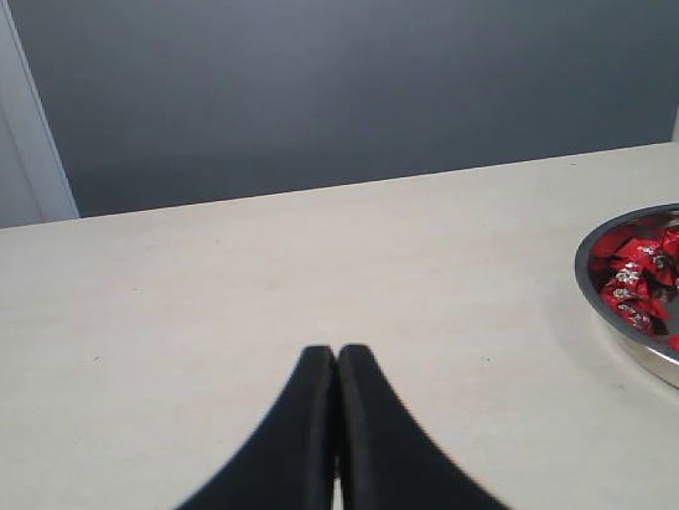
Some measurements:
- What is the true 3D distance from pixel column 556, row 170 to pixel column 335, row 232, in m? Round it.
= 0.28
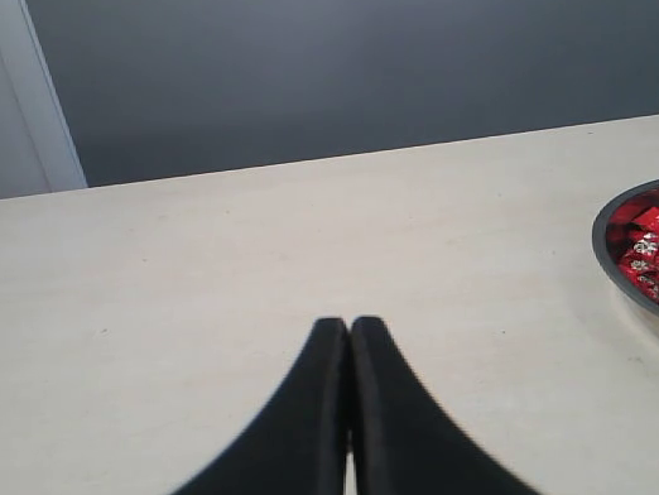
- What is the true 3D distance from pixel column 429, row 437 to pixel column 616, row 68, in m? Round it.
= 1.02
